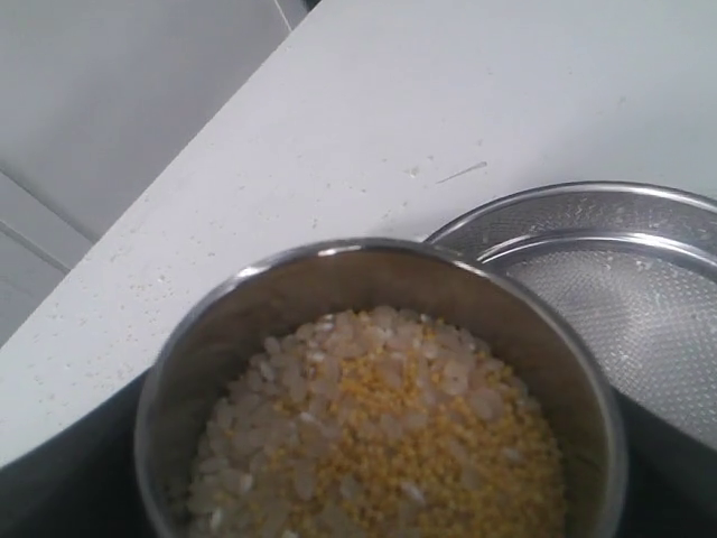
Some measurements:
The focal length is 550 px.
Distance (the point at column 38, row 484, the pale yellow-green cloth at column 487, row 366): no pale yellow-green cloth in this image
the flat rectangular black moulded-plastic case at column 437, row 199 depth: no flat rectangular black moulded-plastic case in view
